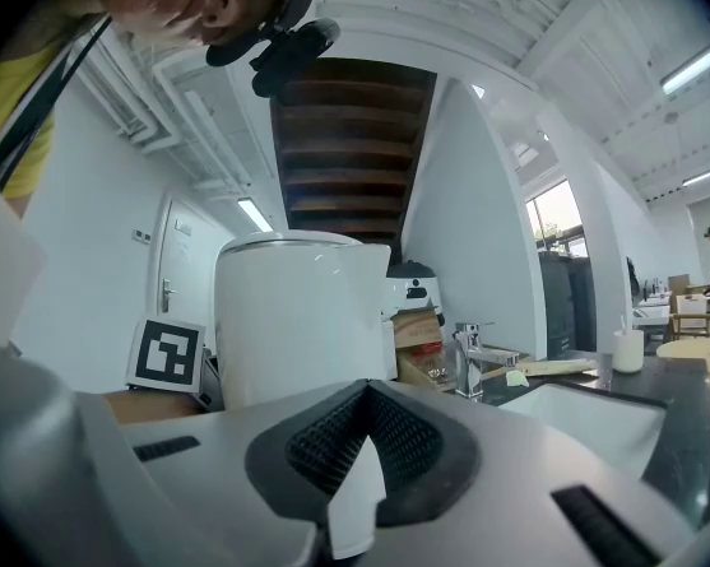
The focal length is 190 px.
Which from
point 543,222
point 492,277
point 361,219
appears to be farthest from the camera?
point 543,222

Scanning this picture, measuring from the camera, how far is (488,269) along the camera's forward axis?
102.3cm

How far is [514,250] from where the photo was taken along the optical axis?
0.82 meters

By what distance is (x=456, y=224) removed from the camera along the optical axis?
4.297 feet

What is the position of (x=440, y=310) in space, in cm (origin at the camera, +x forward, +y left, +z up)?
(146.1, -69.3, -21.6)

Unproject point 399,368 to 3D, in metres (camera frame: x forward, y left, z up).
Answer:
(1.040, -0.256, -0.499)

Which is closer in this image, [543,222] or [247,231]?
[247,231]

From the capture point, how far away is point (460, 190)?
4.000ft

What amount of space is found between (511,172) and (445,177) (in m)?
0.65

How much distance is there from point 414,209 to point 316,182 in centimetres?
109.3

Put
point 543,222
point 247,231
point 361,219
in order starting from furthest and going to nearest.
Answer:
point 543,222 → point 247,231 → point 361,219

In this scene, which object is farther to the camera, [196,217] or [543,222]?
[543,222]

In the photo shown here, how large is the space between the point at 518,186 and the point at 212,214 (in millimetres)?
3596

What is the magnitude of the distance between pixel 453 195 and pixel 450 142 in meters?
0.45

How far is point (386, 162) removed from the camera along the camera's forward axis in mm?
1660

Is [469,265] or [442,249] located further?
[442,249]

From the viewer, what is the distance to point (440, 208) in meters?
1.52

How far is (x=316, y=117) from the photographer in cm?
127.0

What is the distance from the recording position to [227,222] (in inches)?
118.01

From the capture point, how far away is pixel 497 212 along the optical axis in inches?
35.67

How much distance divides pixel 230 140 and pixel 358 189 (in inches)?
61.83

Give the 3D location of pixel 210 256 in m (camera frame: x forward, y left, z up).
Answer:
(2.519, 2.145, 0.408)

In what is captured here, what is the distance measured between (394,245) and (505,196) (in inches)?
62.96
